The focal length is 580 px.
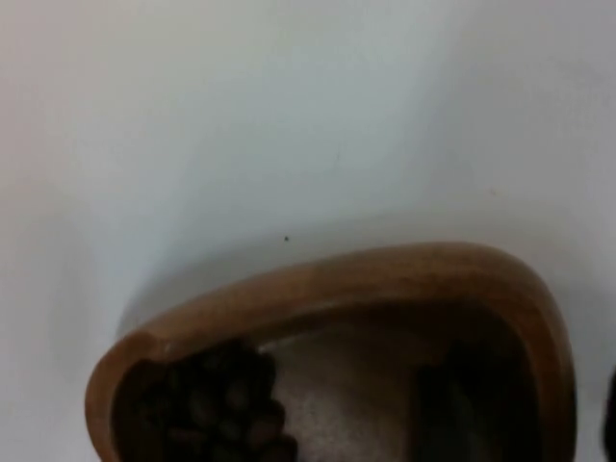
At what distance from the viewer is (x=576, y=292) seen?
0.130 m

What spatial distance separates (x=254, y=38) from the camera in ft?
0.425

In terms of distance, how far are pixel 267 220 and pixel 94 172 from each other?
0.133 feet

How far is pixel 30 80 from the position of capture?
0.436 ft

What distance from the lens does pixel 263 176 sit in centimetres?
13.2

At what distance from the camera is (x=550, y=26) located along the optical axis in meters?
0.126

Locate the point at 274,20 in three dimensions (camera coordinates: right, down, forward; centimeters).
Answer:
(-0.7, -5.0, 12.9)

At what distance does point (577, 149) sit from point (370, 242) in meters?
0.049

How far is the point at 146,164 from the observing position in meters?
0.133

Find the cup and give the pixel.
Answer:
[385,274]

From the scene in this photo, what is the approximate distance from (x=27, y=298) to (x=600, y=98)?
0.135m

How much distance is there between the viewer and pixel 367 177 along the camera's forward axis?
13.1 cm

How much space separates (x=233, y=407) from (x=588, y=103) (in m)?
0.100

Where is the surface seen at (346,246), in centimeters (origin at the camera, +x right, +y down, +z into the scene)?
(0.9, 0.0, 13.2)

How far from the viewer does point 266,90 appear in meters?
0.130
